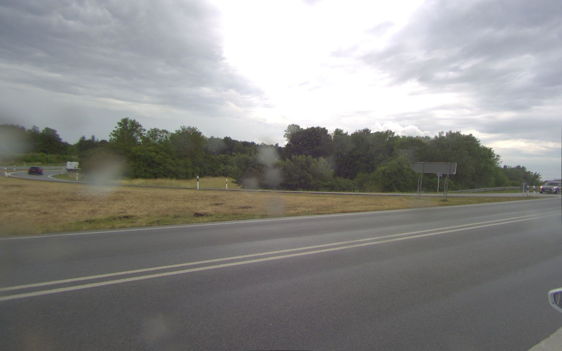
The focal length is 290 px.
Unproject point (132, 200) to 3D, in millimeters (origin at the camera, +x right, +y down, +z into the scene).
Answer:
(-7029, 1041, 13439)

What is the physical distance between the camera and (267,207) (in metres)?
13.2

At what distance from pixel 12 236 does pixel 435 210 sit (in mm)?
14067

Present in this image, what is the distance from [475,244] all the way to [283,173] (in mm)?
41013

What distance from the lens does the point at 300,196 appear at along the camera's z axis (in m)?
18.8

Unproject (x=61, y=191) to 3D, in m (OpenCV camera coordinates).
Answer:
(-12.76, 0.78, 16.62)

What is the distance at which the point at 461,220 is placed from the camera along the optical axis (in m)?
9.75

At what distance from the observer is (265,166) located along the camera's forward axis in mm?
44959

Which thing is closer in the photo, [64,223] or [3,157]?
[64,223]

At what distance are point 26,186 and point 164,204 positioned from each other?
13.3 metres

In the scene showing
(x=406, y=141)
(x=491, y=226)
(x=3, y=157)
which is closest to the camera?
(x=491, y=226)

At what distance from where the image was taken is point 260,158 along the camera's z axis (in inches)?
1796

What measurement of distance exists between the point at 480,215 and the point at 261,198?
1050cm

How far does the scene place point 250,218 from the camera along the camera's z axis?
9582 mm

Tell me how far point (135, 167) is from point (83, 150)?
39.9 feet

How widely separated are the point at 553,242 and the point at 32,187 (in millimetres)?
25535

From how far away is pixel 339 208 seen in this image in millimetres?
12585

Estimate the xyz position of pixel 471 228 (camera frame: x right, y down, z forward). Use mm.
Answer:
(5428, 1416, 8315)

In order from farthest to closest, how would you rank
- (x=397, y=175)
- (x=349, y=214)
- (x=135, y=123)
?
(x=135, y=123) → (x=397, y=175) → (x=349, y=214)

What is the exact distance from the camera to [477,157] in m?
55.7

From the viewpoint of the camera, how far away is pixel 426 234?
7.66 metres

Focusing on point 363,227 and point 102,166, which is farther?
point 102,166

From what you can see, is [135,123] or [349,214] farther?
[135,123]
